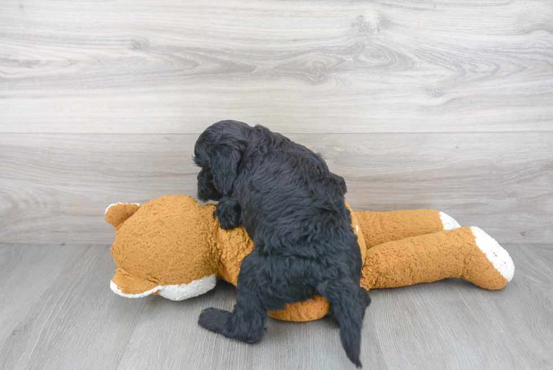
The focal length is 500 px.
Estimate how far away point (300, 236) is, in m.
0.714
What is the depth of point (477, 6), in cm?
91.5
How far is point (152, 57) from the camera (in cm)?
93.6
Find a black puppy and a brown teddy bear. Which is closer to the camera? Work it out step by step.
Black puppy: pixel (280, 230), depth ≈ 71.9 cm
Brown teddy bear: pixel (215, 252), depth ≈ 82.0 cm
Depths: 71.9 < 82.0
Closer: black puppy
